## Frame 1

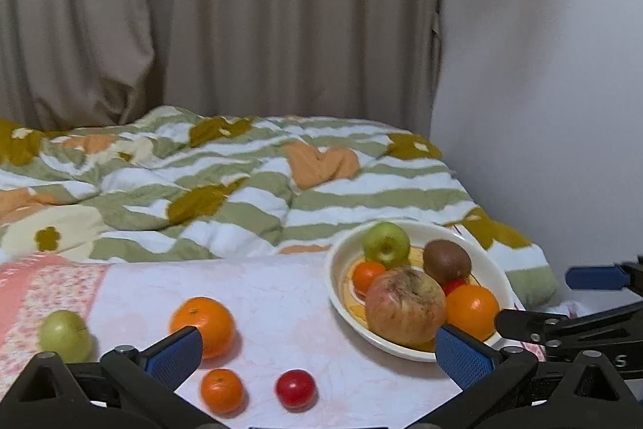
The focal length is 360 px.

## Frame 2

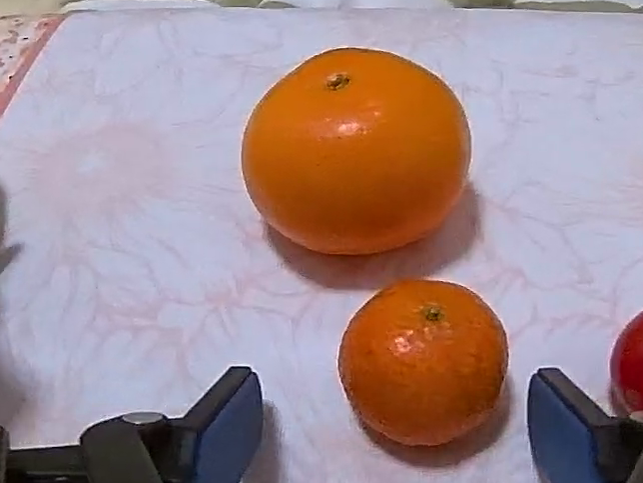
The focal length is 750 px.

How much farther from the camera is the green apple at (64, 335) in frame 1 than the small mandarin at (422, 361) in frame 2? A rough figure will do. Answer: 11 centimeters
